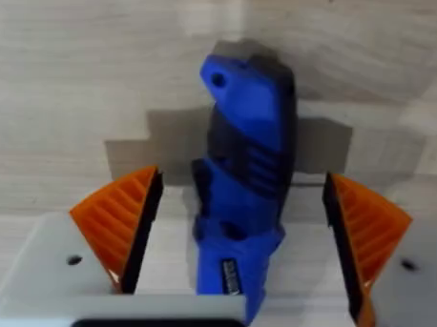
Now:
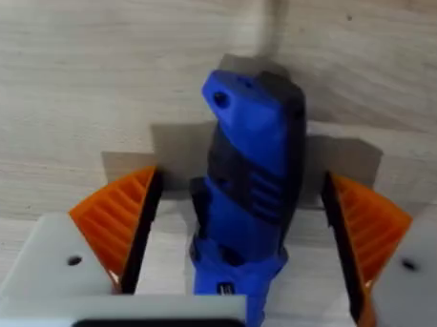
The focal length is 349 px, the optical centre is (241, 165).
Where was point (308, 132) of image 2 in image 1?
[299, 111]
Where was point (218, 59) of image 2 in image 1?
[212, 45]
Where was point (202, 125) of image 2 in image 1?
[199, 110]
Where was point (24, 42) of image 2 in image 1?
[26, 37]
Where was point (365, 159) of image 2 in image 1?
[352, 134]
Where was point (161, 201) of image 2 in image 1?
[162, 187]
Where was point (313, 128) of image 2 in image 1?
[302, 106]
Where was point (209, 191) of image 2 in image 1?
[209, 170]
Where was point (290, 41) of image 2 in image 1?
[277, 25]
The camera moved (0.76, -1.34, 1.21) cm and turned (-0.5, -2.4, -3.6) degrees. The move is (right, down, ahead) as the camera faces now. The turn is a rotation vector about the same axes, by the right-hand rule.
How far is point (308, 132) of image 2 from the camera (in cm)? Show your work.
Same point in image 1: (299, 111)
Lens distortion: small
Without the rotation = (299, 111) rotated by (0.5, 2.4, 3.6) degrees = (318, 112)
Parallax in y = 112 - 132 = -20 px
Pixels from centre = 112 - 165 = -53 px
Depth = (focal length × move down - pixels from centre × move ahead) / parallax = (349 × (-1.34) - (-53) × 1.21) / (-20) = (-467.66 - (-64.13)) / (-20) = -403.53 / (-20) = 20.2 cm
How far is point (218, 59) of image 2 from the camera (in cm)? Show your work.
Same point in image 1: (212, 45)
Lens distortion: small
Without the rotation = (212, 45) rotated by (0.5, 2.4, 3.6) degrees = (234, 41)
Parallax in y = 41 - 59 = -18 px
Pixels from centre = 41 - 165 = -124 px
Depth = (focal length × move down - pixels from centre × move ahead) / parallax = (349 × (-1.34) - (-124) × 1.21) / (-18) = (-467.66 - (-150.04)) / (-18) = -317.62 / (-18) = 17.6 cm
